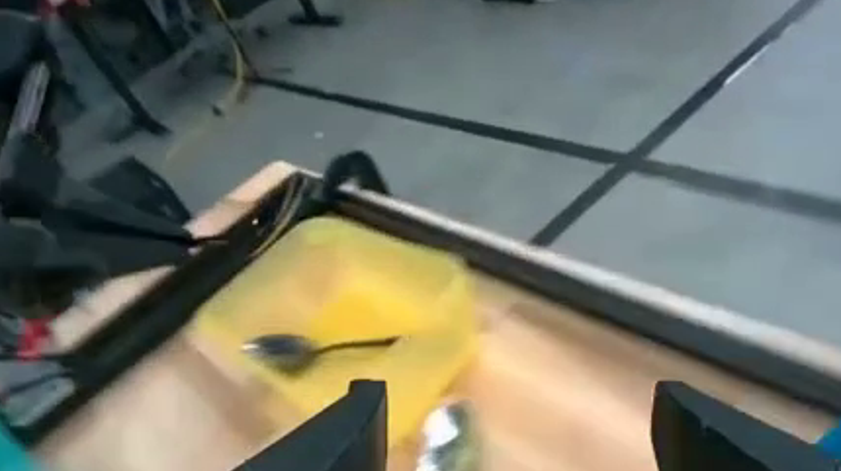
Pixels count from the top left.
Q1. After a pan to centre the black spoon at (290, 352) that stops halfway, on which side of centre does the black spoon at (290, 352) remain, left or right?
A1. left

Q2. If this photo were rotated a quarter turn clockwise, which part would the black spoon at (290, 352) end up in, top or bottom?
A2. top

